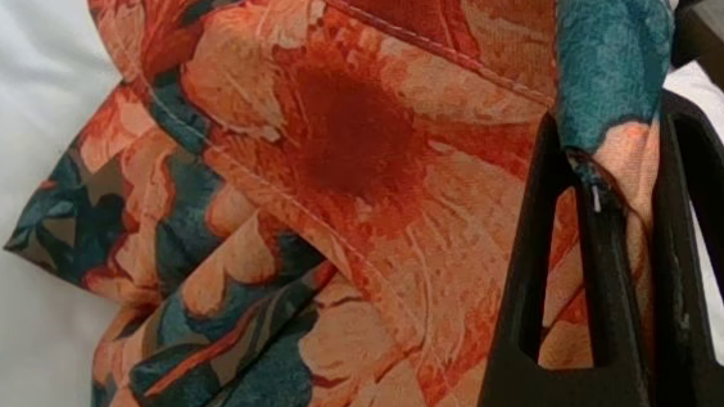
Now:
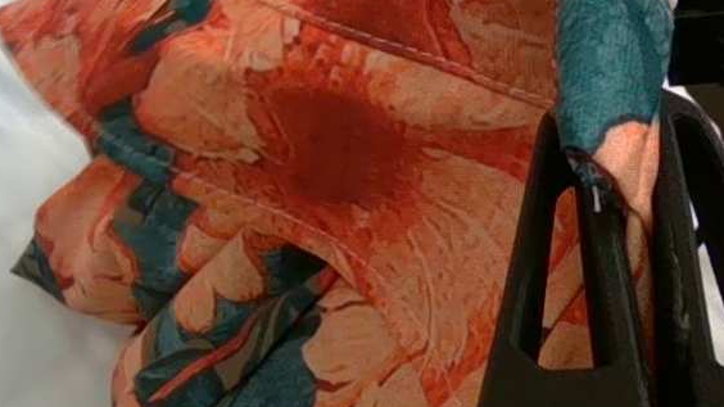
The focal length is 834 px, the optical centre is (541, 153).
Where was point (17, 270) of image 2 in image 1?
[10, 245]
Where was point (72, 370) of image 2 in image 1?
[57, 348]
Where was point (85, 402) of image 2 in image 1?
[73, 381]
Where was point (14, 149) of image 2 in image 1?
out of view
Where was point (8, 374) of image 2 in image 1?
out of view
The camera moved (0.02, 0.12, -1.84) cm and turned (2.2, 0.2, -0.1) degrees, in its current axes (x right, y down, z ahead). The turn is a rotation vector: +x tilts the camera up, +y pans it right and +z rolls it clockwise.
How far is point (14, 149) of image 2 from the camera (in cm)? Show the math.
Same point in image 1: out of view, so can't triangulate
Estimated depth: about 43.9 cm
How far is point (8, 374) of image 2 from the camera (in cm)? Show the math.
Same point in image 1: out of view, so can't triangulate
Estimated depth: about 39.6 cm
